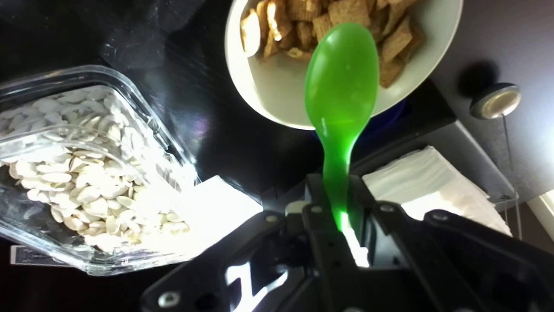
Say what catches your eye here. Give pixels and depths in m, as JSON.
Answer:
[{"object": "green spoon", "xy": [342, 78], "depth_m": 0.137}, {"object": "bowl", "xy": [281, 89], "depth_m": 0.194}]

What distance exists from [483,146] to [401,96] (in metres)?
0.237

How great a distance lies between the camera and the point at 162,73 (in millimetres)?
231

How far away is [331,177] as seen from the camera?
6.14 inches

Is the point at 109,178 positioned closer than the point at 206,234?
Yes

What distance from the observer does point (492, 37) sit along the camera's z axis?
0.247 meters

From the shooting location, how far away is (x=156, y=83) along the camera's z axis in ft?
0.776

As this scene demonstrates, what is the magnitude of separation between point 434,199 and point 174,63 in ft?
0.749

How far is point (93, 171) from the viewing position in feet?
0.764

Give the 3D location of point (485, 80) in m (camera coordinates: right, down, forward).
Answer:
(0.185, -0.067, 0.282)

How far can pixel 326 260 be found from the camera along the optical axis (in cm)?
9.0

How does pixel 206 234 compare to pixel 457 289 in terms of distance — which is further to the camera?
pixel 206 234

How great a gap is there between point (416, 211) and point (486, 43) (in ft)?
0.477

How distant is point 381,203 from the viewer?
0.131 meters

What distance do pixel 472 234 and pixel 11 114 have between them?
0.283 metres

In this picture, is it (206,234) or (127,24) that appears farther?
(206,234)

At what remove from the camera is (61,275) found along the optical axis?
511 mm

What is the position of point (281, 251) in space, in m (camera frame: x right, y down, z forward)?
(0.002, 0.036, 0.119)
